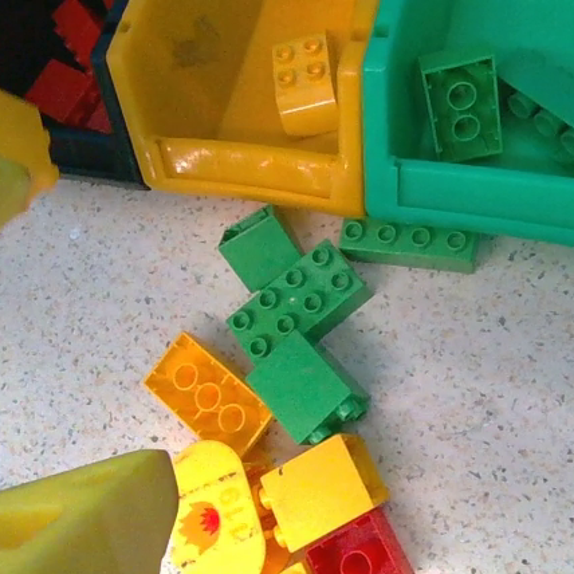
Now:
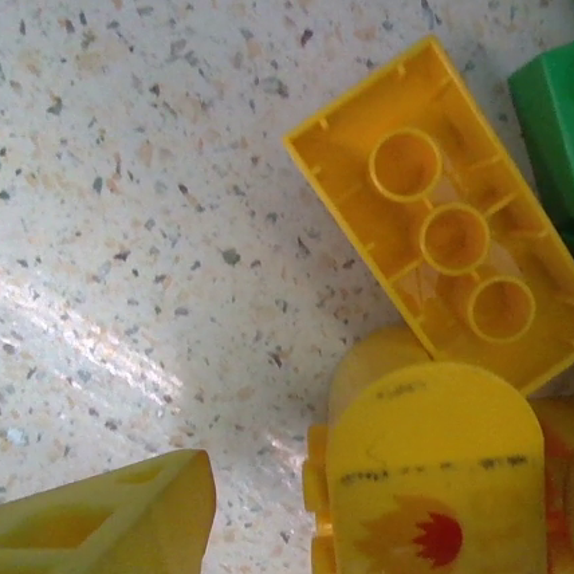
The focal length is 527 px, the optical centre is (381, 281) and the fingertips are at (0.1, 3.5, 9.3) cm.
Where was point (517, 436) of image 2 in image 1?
[230, 464]
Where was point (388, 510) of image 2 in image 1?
[188, 511]
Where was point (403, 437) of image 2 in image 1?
[188, 477]
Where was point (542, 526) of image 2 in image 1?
[251, 502]
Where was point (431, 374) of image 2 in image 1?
[194, 448]
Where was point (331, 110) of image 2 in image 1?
[156, 367]
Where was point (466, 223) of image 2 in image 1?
[211, 389]
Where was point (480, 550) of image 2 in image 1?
[228, 521]
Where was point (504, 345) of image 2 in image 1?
[235, 432]
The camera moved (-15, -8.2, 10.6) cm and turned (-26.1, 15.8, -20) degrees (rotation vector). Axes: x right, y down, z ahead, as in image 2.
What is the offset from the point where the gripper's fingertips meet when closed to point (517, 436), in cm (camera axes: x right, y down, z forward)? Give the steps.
In image 1: (230, 464)
Lens distortion: small
Corrected for the turn = (230, 464) rotated by (26.1, -15.8, 20) degrees = (44, 131)
Disparity in x = 44 - 517 = -473 px
Pixels from centre = 44 - 381 = -337 px
Depth = (focal length * move right - pixels from centre * move ahead) / disparity = (527 * (-15) - (-337) * 10.6) / (-473) = (-7905 - (-3572.2)) / (-473) = -4332.8 / (-473) = 9.2 cm
Right of the camera = (x - centre x) * depth / focal length = (517 - 381) * 9.2 / 527 = 2.4 cm
Down from the camera = (y - centre y) * depth / focal length = (436 - 281) * 9.2 / 527 = 2.7 cm
From the fingertips = (right, down, depth) - fingertips = (2.4, 2.7, 9.2) - (0.1, 3.5, 9.3) = (2.3, -0.8, -0.1) cm
Between the fingers? maybe
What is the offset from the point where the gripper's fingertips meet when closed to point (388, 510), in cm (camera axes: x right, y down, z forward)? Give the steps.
In image 1: (188, 511)
Lens distortion: small
Corrected for the turn = (188, 511) rotated by (26.1, -15.8, 20) degrees = (-15, 163)
Disparity in x = -15 - 388 = -403 px
Pixels from centre = -15 - 381 = -396 px
Depth = (focal length * move right - pixels from centre * move ahead) / disparity = (527 * (-15) - (-396) * 10.6) / (-403) = (-7905 - (-4197.6)) / (-403) = -3707.4 / (-403) = 9.2 cm
Right of the camera = (x - centre x) * depth / focal length = (388 - 381) * 9.2 / 527 = 0.1 cm
Down from the camera = (y - centre y) * depth / focal length = (510 - 281) * 9.2 / 527 = 4.0 cm
From the fingertips = (right, down, depth) - fingertips = (0.1, 4.0, 9.2) - (0.1, 3.5, 9.3) = (0.0, 0.5, -0.1) cm
Between the fingers? yes
